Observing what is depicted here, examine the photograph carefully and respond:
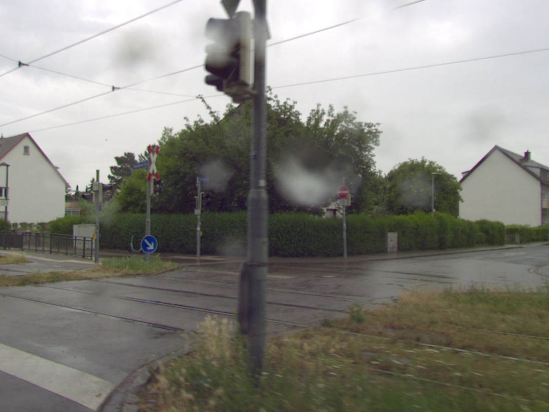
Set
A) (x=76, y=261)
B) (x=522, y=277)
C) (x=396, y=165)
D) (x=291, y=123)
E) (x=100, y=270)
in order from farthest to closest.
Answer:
(x=396, y=165) > (x=291, y=123) > (x=76, y=261) > (x=100, y=270) > (x=522, y=277)

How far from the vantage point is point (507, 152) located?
69.4 m

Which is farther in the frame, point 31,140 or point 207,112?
point 31,140

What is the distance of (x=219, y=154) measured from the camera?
79.2ft

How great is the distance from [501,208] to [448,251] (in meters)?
42.4

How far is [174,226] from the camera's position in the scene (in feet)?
87.7

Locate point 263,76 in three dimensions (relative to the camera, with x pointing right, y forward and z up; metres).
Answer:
(-0.09, 4.10, 1.03)

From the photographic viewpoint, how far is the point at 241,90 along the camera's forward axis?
4256 mm

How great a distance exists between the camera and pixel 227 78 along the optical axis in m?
4.20

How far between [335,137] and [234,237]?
684 cm

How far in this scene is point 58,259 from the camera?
20946 mm

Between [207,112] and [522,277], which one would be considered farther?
[207,112]

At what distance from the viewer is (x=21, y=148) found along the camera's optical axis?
56954mm

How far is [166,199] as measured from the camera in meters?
27.4

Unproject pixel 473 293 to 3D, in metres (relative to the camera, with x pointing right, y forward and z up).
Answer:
(3.77, 9.93, -1.63)

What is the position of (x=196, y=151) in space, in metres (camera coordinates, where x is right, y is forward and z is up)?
(-3.97, 25.06, 2.67)

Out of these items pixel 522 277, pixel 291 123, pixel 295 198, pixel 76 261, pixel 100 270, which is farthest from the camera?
pixel 295 198

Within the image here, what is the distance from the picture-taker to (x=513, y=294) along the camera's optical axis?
984 cm

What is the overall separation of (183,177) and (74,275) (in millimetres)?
13921

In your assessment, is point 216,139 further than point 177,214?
No

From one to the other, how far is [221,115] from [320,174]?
6.64 m

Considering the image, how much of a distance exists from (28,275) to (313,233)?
13247 millimetres

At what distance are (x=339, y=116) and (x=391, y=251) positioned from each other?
24.3 feet
